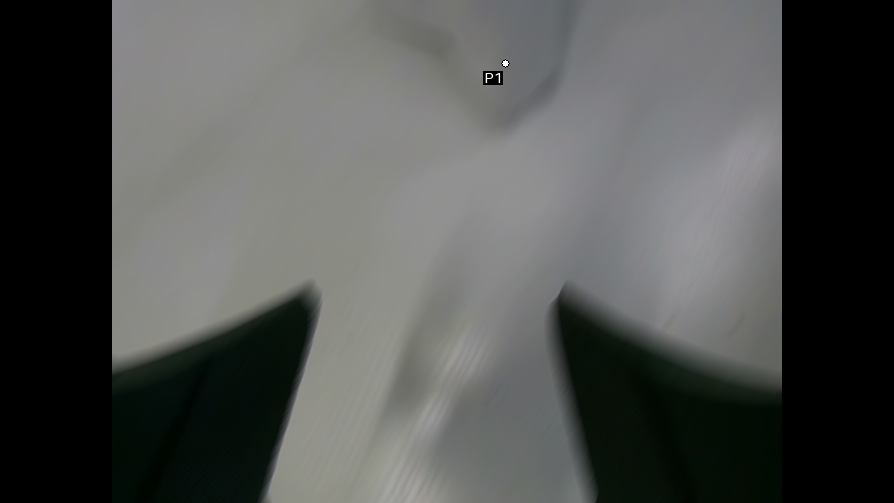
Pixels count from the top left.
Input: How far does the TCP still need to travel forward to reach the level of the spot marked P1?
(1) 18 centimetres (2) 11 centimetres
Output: (1)
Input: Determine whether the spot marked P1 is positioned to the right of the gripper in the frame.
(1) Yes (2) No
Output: (1)
